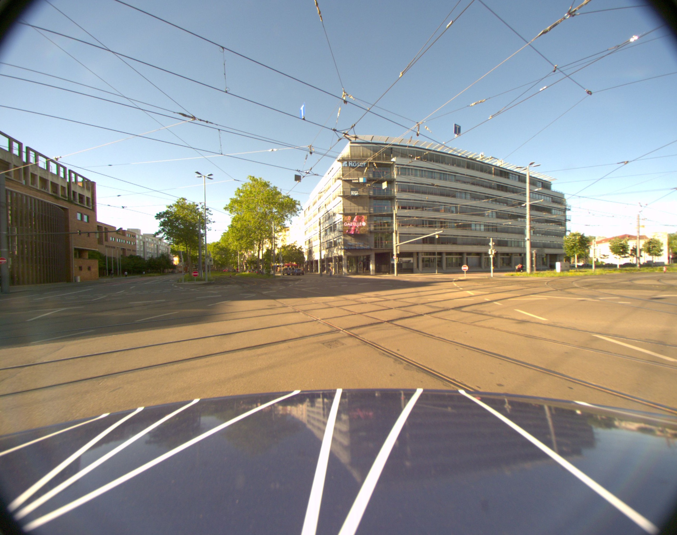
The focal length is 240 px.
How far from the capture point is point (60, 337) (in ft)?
20.9

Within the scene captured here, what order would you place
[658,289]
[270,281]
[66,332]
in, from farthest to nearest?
[270,281]
[658,289]
[66,332]

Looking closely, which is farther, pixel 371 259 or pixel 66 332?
pixel 371 259

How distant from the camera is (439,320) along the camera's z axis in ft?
25.9

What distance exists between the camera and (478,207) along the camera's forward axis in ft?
169

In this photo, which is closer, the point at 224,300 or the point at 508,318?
the point at 508,318

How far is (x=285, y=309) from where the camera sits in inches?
396

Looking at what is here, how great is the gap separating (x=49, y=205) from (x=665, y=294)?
6355 centimetres

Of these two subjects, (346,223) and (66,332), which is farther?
(346,223)

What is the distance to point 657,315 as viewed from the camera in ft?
26.8

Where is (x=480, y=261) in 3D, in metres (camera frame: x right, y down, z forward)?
(32.03, -1.88, 53.96)

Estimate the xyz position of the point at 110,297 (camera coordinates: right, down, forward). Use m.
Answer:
(-15.19, 1.83, 15.74)

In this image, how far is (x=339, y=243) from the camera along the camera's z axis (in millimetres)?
47880

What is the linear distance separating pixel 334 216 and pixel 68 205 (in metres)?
46.5

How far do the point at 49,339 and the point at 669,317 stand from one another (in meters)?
18.4

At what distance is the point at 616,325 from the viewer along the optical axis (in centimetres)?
690

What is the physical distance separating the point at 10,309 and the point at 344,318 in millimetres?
16502

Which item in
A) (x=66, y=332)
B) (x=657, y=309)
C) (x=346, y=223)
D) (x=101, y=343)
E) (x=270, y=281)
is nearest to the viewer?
(x=101, y=343)

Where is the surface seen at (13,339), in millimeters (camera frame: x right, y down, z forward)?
(-8540, 1817, 6229)

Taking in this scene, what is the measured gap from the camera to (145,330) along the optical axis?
273 inches

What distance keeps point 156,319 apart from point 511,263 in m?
71.2

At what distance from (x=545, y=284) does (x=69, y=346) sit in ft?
98.3

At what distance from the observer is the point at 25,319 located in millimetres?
8836
